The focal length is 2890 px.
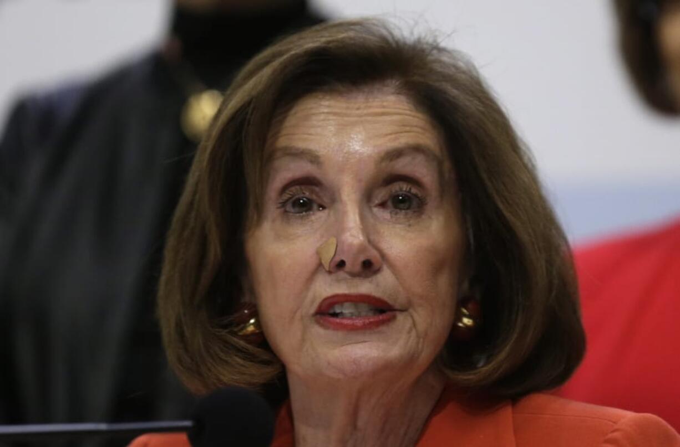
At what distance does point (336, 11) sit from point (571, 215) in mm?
1031

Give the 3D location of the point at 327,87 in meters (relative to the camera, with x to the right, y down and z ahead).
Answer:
(-0.02, -0.25, 5.25)

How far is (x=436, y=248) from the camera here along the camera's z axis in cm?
505

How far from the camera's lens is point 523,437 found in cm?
498

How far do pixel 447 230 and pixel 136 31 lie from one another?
3.94m

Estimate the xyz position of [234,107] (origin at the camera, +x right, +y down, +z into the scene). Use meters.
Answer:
(-0.19, -0.21, 5.25)

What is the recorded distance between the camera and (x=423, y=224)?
509cm

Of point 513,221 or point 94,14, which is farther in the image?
point 94,14

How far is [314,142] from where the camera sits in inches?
201

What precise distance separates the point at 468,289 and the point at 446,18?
222 cm

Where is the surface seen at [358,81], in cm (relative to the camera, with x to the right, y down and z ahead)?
(3, -26, 528)

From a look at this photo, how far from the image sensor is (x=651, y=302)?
647 cm

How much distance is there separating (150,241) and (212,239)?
2160mm

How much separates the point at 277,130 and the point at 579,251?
185 centimetres

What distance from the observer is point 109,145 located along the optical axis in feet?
26.0

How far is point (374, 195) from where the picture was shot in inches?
199

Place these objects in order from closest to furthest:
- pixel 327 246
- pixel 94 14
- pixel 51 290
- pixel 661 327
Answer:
pixel 327 246, pixel 661 327, pixel 51 290, pixel 94 14

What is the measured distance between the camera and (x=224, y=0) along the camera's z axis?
8086mm

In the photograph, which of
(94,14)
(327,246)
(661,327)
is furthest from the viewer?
(94,14)

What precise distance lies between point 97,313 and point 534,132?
132 cm

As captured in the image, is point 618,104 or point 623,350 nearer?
point 623,350

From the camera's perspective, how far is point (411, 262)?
498 cm
